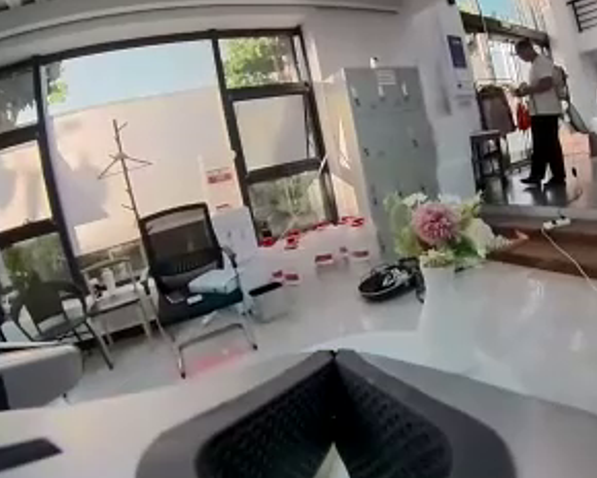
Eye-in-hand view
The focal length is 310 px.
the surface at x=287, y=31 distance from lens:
2.80 metres
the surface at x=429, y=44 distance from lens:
3.05 metres
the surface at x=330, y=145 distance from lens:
2.91 metres
